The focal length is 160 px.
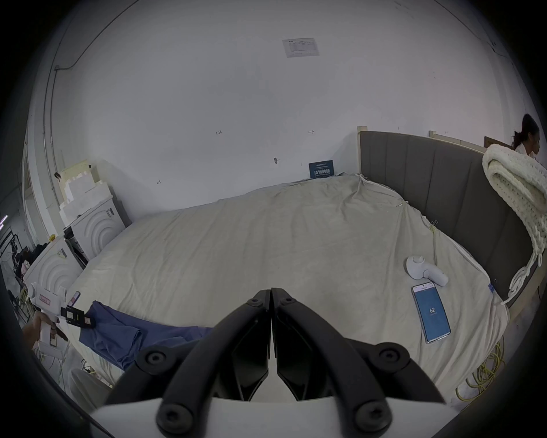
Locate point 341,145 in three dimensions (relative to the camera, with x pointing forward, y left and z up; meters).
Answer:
(1.025, -0.481, 0.516)

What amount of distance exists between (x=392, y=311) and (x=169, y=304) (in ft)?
1.952

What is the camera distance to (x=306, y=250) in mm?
499

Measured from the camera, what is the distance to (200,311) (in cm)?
37.0

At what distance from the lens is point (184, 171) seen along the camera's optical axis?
111.2cm

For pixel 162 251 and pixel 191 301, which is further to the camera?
pixel 162 251

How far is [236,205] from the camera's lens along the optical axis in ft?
3.118

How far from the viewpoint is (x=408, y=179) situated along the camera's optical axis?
20.52 inches

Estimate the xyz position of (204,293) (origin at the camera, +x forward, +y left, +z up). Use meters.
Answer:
(0.423, 0.204, -0.219)

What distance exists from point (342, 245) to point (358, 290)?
0.548ft

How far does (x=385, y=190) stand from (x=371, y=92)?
2.687ft

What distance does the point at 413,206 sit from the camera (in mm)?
518

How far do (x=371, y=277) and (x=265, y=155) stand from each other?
0.975 m

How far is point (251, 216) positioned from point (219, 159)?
57.3 centimetres

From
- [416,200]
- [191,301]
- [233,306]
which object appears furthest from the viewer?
[416,200]

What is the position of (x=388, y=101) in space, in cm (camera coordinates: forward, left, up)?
(81.8, -86.9, 88.8)

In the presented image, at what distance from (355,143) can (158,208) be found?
1715 mm

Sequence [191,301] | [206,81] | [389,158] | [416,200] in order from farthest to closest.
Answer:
[206,81], [389,158], [416,200], [191,301]

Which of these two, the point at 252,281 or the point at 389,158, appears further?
the point at 389,158

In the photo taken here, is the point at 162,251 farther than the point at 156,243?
No

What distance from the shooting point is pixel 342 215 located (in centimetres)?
61.2

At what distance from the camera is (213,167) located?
110.4 centimetres

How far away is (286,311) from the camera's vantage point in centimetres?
7.4
